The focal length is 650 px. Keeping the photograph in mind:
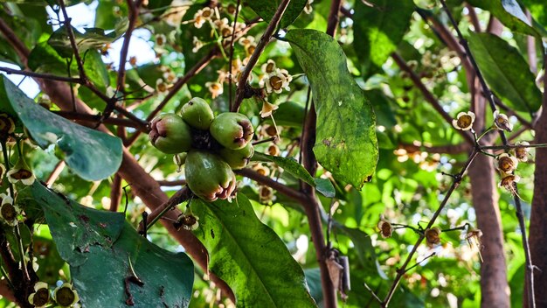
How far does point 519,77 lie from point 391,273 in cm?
83

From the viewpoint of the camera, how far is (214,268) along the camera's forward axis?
39.4 inches

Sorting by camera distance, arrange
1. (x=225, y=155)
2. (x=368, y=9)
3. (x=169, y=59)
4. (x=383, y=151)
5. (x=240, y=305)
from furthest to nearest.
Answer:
(x=169, y=59)
(x=383, y=151)
(x=368, y=9)
(x=240, y=305)
(x=225, y=155)

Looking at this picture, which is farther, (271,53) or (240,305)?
(271,53)

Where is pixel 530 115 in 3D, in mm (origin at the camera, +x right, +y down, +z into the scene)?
(578, -87, 1465)

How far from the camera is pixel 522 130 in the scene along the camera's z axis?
6.06ft

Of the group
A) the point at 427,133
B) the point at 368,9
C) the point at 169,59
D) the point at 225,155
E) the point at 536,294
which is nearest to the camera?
the point at 225,155

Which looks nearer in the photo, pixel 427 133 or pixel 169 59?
pixel 427 133

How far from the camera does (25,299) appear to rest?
0.83 metres

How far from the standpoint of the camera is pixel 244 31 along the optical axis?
137cm

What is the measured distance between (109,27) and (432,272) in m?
1.27

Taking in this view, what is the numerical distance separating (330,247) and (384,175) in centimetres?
89

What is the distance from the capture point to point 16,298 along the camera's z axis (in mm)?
835

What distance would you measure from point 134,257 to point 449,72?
1.61 metres

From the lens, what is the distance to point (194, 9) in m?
1.57

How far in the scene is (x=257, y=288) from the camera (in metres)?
0.99

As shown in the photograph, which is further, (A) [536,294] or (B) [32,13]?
(B) [32,13]

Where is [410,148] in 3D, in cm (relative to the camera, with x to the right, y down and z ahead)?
(44, -2, 208)

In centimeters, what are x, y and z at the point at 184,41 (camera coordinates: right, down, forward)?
(-22, -27, 158)

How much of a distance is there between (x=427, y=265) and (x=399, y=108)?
0.51 metres

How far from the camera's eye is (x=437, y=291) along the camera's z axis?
2.18 meters

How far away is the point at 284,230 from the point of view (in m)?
2.23

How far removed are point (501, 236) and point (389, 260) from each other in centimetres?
60
